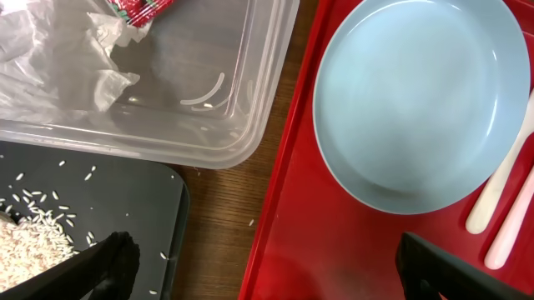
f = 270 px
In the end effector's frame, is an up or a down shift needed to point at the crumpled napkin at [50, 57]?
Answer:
Up.
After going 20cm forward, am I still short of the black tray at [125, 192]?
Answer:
Nope.
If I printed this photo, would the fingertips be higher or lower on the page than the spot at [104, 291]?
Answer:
Higher.
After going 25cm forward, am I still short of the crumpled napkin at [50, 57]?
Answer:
Nope.
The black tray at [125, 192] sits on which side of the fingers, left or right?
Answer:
Left.
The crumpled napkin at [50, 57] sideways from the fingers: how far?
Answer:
Left: 14.1cm.
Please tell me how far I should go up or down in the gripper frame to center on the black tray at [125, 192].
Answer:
Down: 4.8cm.
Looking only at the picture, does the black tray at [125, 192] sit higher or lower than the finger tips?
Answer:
Higher.
